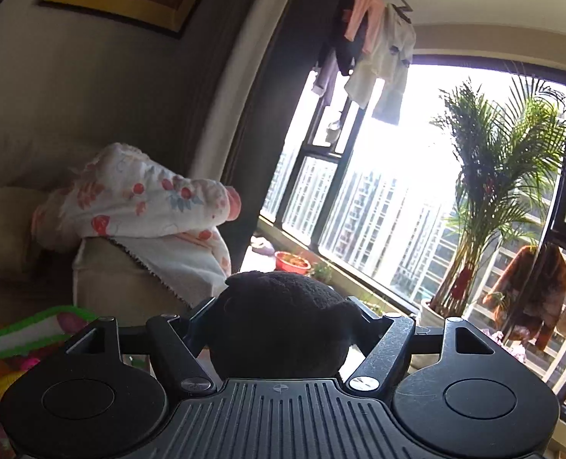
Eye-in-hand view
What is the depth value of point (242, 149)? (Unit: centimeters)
93.1 centimeters.
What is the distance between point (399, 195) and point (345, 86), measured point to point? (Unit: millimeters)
1091 millimeters.
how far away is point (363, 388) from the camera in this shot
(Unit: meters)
0.059 meters.
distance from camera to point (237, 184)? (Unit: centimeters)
96.7 centimeters.
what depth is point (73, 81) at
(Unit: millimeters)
763 millimeters.
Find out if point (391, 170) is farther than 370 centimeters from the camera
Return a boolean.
False
